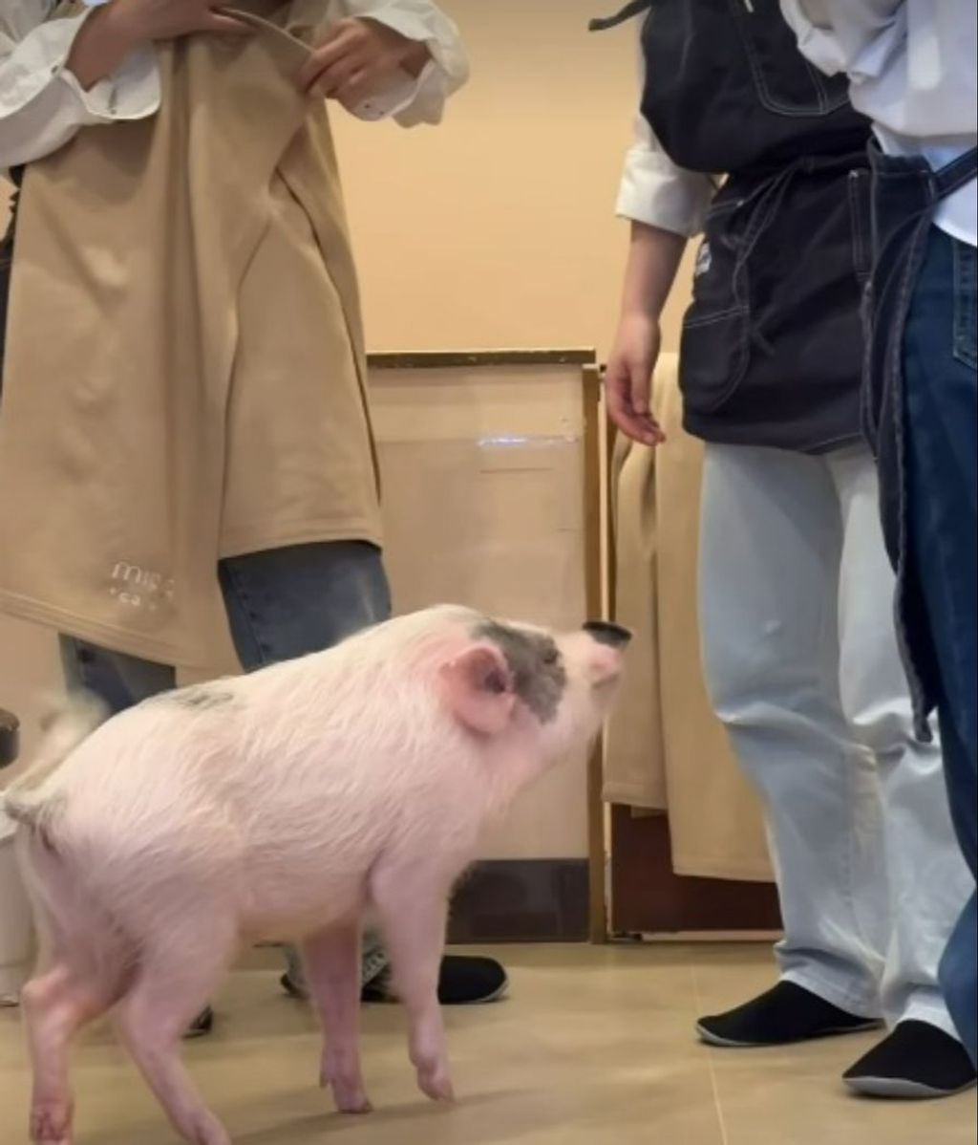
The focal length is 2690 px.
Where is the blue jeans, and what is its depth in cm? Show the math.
Pixel: (260, 631)
Endpoints: (112, 710), (380, 562)
Size in pixels = sqrt((380 - 112)^2 + (710 - 562)^2) = 306 px
Physical size: about 31.7 cm
Depth = focal length * physical size / size in pixels = 2690 * 31.7 / 306 = 278.7 cm
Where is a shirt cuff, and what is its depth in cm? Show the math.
Pixel: (432, 76)
Endpoints: (404, 126), (434, 13)
Size in pixels = sqrt((434 - 404)^2 + (126 - 13)^2) = 117 px
Physical size: about 12.3 cm
Depth = focal length * physical size / size in pixels = 2690 * 12.3 / 117 = 282.8 cm
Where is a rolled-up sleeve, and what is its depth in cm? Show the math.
Pixel: (661, 186)
Endpoints: (630, 146), (696, 232)
Size in pixels = sqrt((696 - 630)^2 + (232 - 146)^2) = 108 px
Physical size: about 11.6 cm
Depth = focal length * physical size / size in pixels = 2690 * 11.6 / 108 = 288.9 cm
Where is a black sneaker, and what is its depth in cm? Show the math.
Pixel: (450, 983)
Endpoints: (283, 988), (507, 979)
Size in pixels = sqrt((507 - 283)^2 + (988 - 979)^2) = 224 px
Physical size: about 25.5 cm
Depth = focal length * physical size / size in pixels = 2690 * 25.5 / 224 = 306.2 cm
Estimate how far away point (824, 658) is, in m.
2.813
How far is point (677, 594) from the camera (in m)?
3.281
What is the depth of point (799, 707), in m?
2.811
